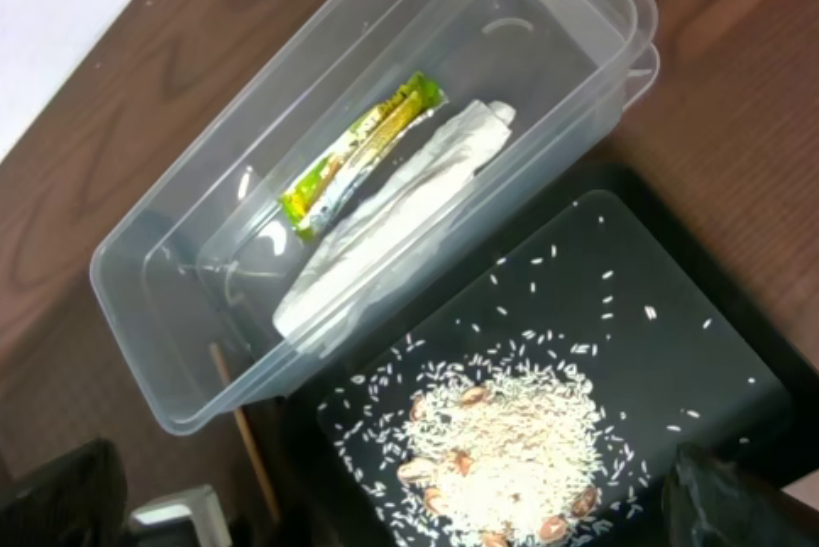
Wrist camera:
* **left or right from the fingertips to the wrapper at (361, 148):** Left
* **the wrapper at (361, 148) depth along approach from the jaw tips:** 28.6 centimeters
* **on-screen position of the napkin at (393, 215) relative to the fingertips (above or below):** Above
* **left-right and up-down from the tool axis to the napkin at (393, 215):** Right 0.2 centimeters, down 3.0 centimeters
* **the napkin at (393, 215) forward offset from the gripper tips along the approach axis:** 25.9 centimeters
